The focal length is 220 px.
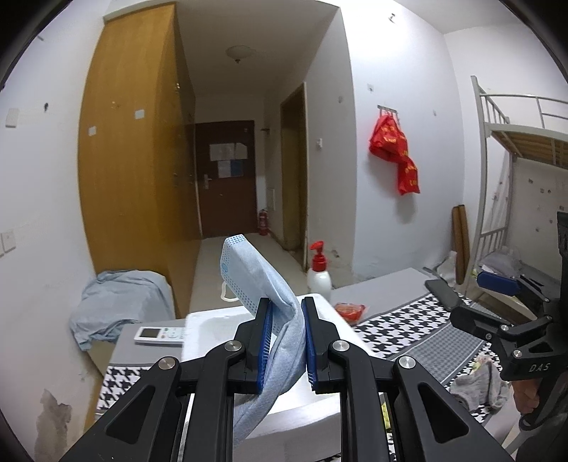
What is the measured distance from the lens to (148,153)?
1.01m

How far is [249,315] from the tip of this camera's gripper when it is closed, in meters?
0.14

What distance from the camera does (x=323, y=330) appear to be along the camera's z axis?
8.6 centimetres

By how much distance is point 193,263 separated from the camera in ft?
7.86

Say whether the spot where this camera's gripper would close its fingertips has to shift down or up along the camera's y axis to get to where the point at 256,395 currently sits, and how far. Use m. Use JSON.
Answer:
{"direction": "down", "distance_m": 0.021}

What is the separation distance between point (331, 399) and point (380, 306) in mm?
432

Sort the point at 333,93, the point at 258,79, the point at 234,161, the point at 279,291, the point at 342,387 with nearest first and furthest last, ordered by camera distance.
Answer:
the point at 342,387, the point at 279,291, the point at 333,93, the point at 258,79, the point at 234,161

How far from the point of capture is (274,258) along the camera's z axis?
9.298 feet

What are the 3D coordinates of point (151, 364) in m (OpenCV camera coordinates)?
(-0.267, 0.231, 0.330)

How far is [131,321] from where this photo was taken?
0.79m

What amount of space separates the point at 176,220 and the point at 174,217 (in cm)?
10.5

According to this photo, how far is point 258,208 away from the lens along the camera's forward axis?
3.88 meters

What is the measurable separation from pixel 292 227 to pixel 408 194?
1711 millimetres

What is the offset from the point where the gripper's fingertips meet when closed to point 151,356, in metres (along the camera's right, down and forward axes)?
(-0.278, 0.189, 0.218)

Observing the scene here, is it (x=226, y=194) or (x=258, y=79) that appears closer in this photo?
(x=258, y=79)

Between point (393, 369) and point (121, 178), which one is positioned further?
point (121, 178)

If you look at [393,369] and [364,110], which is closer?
[393,369]

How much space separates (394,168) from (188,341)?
5.461ft

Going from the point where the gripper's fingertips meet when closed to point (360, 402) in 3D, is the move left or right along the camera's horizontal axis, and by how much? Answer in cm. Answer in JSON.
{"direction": "right", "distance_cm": 2.1}

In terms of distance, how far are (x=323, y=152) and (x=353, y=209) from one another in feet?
2.05

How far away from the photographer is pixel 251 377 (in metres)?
0.06

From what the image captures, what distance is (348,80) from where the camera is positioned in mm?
1161

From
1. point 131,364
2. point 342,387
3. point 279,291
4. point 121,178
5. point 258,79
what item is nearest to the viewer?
point 342,387

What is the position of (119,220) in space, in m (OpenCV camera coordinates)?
(-1.026, -0.170, 1.063)

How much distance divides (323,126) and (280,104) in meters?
1.31

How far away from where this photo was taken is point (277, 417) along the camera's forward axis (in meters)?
0.12

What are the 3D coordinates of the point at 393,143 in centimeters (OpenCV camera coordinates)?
(71.1, -68.6, 119.7)
